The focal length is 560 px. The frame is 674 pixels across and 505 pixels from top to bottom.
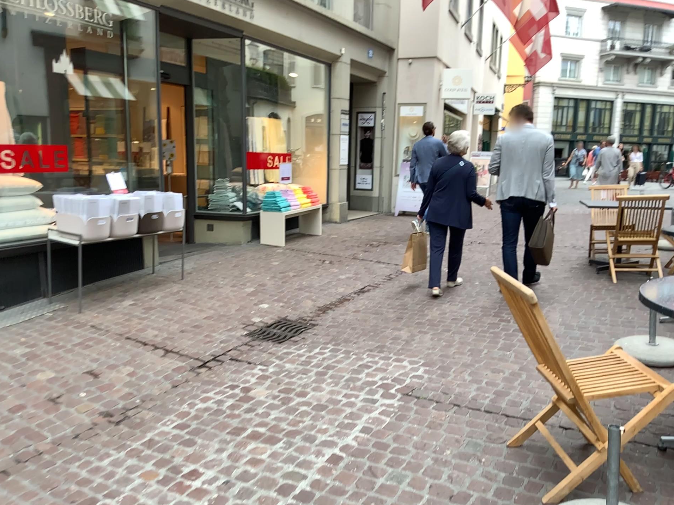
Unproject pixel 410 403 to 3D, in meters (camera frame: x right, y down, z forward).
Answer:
(0.42, 0.86, 3.20)

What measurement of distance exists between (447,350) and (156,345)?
2200 millimetres

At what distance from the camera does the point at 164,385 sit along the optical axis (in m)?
3.65

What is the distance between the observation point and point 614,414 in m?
2.22

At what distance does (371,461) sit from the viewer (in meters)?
2.64

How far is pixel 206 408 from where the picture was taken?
329cm

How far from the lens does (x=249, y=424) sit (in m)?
3.06

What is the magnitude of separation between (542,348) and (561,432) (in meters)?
0.63

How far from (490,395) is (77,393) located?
2.53m

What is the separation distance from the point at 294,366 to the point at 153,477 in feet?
4.51

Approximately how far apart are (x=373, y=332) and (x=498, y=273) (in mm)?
2171

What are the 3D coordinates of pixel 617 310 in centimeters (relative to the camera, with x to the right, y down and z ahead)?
(229, 48, 463)

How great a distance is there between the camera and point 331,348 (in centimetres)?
414

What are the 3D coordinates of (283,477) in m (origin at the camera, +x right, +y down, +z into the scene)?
(-0.24, 1.02, 2.55)

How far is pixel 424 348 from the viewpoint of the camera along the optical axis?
4.04m

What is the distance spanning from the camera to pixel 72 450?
2.88 metres

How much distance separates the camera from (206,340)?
172 inches

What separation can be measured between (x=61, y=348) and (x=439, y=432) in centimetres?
296
